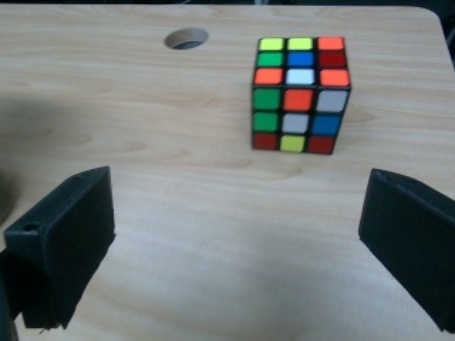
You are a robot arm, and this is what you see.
### Give me the width of the puzzle cube, please.
5.4 centimetres

